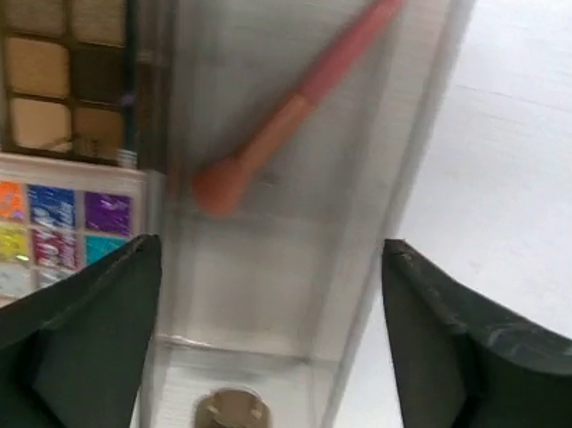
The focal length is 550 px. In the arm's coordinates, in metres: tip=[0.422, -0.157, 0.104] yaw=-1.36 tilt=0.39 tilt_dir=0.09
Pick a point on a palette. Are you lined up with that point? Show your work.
Palette: at (30, 220)
Spot straight below the gripper: (267, 130)
Gap right in the picture ≈ -0.087 m
Gap up in the picture ≈ -0.018 m
Picture right, in the arm's axes = (cos(yaw), sin(yaw)) = (cos(-1.36), sin(-1.36)) = (0.209, -0.978)
Picture up, in the arm's axes = (-sin(yaw), cos(yaw)) = (0.978, 0.209)
Move = gap right × picture right + gap up × picture up = -0.087 × (0.209, -0.978) + (-0.018) × (0.978, 0.209) = (-0.036, 0.081) m
Target = tip + move = (0.422, -0.157) + (-0.036, 0.081) = (0.386, -0.076) m
Length of the move = √((-0.036)² + 0.081²) = 0.089 m
Lined up (within 0.02 m)? 0.089 ≥ 0.02, so no
